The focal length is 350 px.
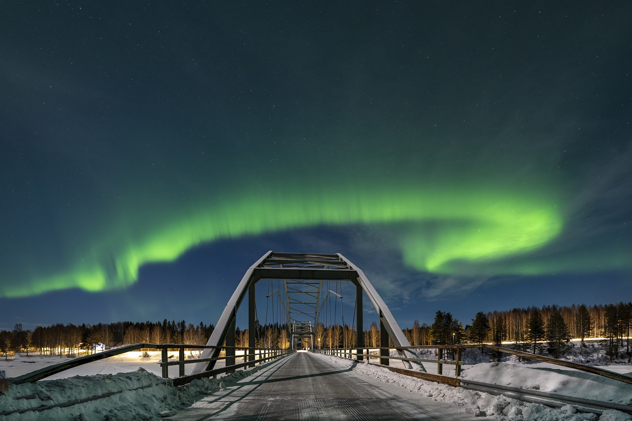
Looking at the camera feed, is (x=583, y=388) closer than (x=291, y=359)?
Yes

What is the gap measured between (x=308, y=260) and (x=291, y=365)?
29.0 ft

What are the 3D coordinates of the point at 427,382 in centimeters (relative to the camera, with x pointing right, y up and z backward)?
(232, -360, -728)

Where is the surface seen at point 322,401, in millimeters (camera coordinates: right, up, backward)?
(108, -3211, -5855)

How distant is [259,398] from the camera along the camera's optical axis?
20.7ft

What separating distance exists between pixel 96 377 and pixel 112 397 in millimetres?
386

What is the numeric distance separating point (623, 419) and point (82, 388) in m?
5.77

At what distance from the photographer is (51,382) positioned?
12.6ft

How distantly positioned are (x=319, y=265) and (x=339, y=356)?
39.8 ft

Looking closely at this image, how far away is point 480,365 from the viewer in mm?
6574

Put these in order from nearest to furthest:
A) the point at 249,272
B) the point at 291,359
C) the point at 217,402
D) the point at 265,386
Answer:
the point at 217,402, the point at 265,386, the point at 249,272, the point at 291,359

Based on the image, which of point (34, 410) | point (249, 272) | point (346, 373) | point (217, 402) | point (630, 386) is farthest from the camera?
point (249, 272)

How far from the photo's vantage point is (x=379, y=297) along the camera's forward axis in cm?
1667

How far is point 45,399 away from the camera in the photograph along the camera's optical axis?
138 inches

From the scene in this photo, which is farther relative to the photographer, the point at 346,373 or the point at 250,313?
the point at 250,313

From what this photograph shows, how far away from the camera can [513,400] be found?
4.63m

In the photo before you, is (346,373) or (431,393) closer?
(431,393)

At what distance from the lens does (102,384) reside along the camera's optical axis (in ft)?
14.5

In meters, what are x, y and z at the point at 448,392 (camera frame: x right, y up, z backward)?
(2.24, -3.10, -5.93)

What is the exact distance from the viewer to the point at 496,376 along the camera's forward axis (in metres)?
5.77

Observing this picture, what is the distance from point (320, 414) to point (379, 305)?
11.7 metres

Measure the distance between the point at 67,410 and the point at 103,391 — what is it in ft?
2.26

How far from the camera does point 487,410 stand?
454 centimetres
